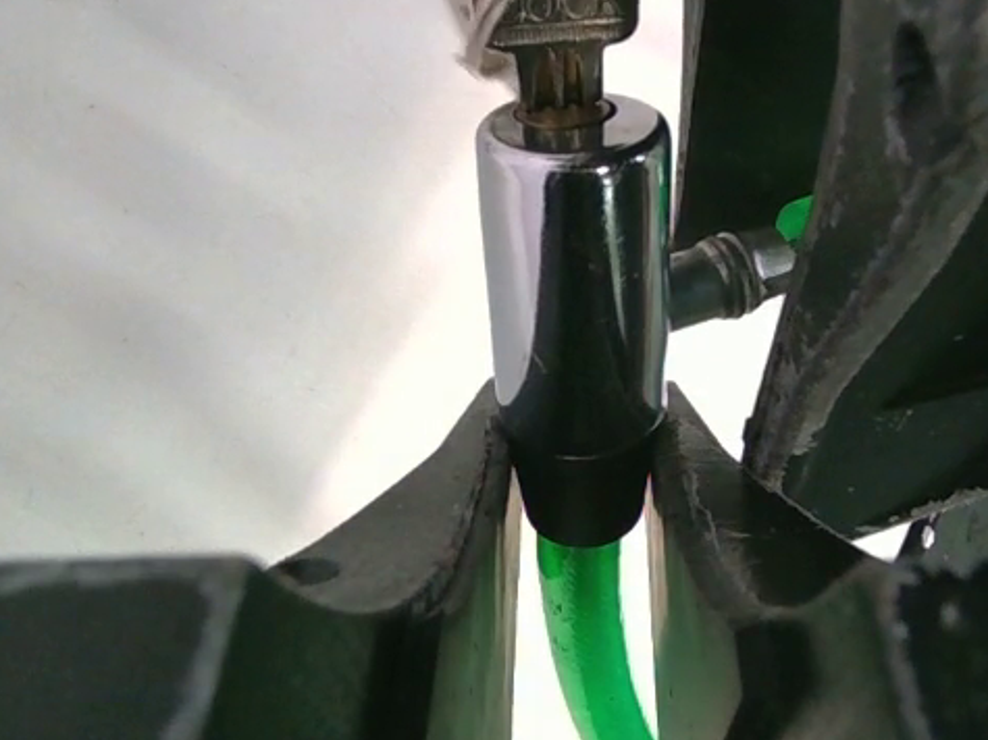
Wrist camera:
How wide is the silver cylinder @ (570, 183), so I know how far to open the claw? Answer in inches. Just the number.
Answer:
0.8
